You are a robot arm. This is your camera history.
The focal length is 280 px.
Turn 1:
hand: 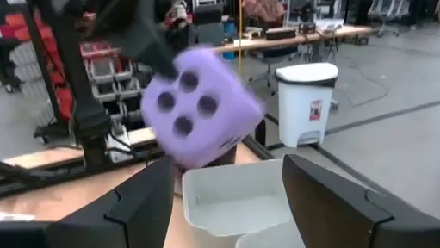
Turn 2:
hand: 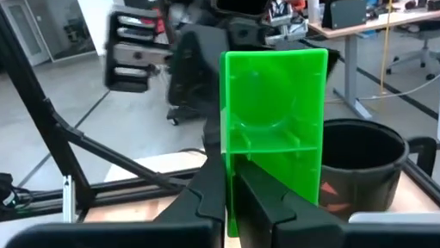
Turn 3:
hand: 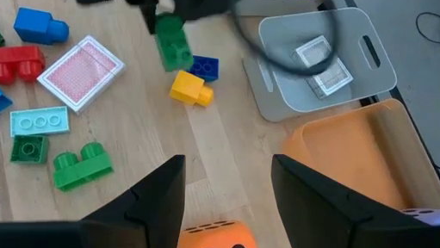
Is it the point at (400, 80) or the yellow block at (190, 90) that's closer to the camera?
the yellow block at (190, 90)

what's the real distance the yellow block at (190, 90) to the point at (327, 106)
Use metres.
0.20 meters

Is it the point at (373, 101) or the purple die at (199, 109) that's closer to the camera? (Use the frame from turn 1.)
the purple die at (199, 109)

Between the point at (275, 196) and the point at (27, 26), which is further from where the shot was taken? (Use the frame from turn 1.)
the point at (27, 26)

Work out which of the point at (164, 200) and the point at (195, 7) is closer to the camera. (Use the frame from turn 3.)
the point at (164, 200)

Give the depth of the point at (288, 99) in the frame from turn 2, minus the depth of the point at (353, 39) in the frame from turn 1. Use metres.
-3.10 meters

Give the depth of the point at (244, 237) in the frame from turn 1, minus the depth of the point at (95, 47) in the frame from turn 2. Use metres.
-4.74 meters

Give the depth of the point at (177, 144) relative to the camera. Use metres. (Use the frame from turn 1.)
0.22 meters

